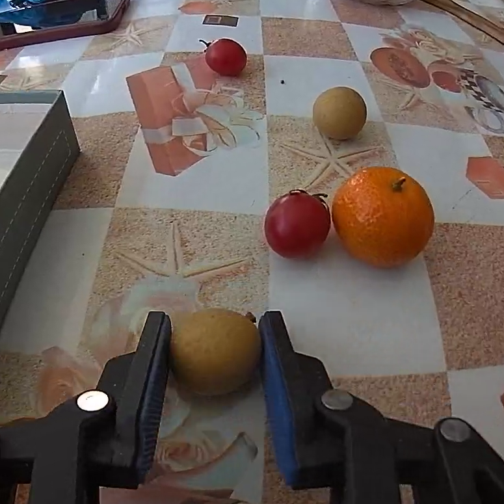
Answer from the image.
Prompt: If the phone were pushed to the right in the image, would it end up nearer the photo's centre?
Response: yes

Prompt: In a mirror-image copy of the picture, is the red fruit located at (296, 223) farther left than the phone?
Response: yes

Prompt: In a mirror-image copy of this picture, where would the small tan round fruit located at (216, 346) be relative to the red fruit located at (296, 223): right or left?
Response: right

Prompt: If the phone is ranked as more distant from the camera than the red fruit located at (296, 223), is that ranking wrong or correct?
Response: correct

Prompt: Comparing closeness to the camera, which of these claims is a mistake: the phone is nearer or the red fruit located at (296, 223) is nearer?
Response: the phone is nearer

